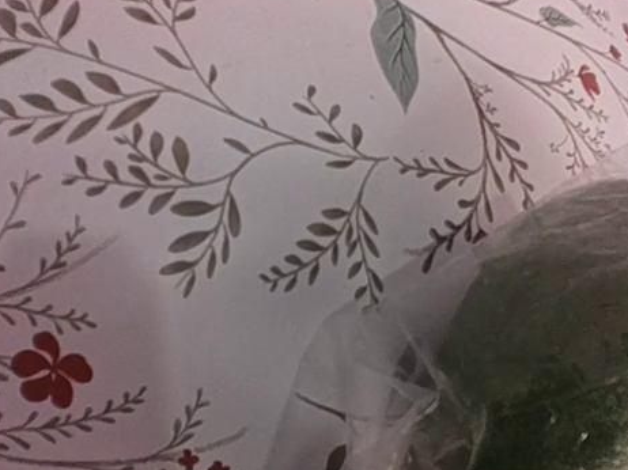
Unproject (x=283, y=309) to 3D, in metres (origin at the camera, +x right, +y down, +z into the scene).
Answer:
(-0.006, 0.015, 0.096)

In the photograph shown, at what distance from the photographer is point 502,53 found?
137mm

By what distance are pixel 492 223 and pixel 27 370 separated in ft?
0.39

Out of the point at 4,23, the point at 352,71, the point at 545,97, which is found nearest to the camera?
the point at 4,23

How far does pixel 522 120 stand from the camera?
136 millimetres

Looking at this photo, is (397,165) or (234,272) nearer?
(234,272)

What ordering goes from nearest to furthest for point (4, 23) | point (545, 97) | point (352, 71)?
point (4, 23), point (352, 71), point (545, 97)

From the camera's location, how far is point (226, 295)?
9.1 centimetres

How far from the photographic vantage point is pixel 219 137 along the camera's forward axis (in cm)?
9.6

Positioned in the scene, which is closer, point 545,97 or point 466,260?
point 466,260

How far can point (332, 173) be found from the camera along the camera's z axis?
0.344 feet

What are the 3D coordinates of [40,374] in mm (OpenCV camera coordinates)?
(-52, 25, 74)

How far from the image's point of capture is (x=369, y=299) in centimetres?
10.4

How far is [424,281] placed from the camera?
11.0cm

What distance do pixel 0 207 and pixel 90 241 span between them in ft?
0.07

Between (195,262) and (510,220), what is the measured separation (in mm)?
89

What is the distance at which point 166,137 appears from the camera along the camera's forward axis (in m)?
0.09

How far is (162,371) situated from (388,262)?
0.06 metres

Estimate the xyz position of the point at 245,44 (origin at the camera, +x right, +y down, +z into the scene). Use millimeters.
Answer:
(-16, -44, 101)

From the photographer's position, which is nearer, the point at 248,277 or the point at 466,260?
the point at 248,277

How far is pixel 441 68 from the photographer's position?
12.4 centimetres

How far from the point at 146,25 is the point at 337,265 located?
0.228 feet

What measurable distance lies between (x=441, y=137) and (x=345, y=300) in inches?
2.06
